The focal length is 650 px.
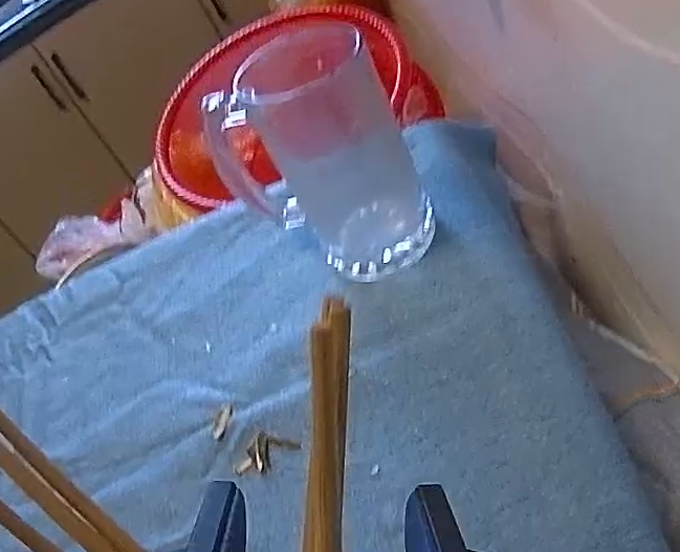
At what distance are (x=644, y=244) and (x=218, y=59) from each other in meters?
0.623

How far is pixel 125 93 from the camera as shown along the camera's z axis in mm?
1382

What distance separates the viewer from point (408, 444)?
33.8 cm

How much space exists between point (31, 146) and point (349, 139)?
1.303 m

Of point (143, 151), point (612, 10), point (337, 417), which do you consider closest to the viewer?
point (337, 417)

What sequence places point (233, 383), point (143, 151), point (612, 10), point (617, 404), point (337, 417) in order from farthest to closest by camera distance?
point (143, 151), point (617, 404), point (233, 383), point (612, 10), point (337, 417)

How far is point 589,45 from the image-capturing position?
0.404 meters

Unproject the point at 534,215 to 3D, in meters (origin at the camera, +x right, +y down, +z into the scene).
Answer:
(0.245, -0.079, 0.784)

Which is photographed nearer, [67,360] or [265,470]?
[265,470]

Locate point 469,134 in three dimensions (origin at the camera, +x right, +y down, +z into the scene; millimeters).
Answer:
(113, -125, 548)

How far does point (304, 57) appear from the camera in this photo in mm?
374

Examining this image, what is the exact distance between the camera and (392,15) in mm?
1167

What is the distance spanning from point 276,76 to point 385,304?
0.516 feet

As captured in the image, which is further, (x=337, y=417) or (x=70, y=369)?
(x=70, y=369)

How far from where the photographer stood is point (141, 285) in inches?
20.25

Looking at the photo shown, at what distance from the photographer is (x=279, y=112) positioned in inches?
13.65

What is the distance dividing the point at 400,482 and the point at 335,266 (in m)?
0.171

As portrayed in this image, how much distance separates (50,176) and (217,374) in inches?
49.73

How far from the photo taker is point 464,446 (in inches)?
12.82

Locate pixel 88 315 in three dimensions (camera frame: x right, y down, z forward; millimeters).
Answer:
(-212, 31, 515)

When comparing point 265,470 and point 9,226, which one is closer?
point 265,470

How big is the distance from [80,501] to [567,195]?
555mm

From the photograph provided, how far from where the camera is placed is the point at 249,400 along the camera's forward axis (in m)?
0.395
